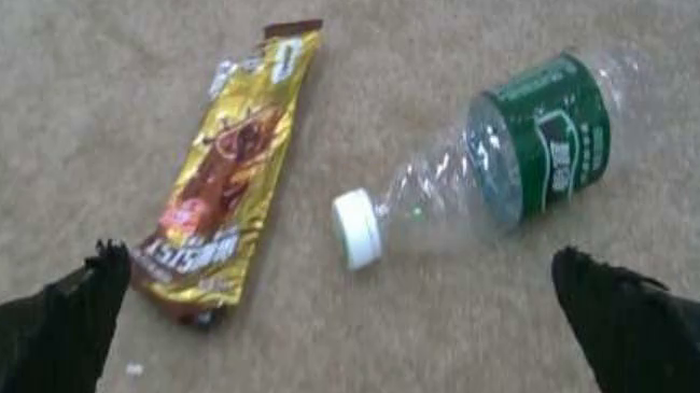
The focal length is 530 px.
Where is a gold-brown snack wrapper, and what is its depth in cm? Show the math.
Location: (233, 173)
Edges: (172, 316), (268, 25)
Size in the image = √((268 - 172)² + (316 - 25)²) = 306 px
True size ≈ 20.6 cm
Depth = focal length · true size / size in the image = 530 · 20.6 / 306 = 35.7 cm
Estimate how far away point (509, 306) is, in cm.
28.4
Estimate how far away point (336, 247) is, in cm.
31.7
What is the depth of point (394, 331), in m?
0.284
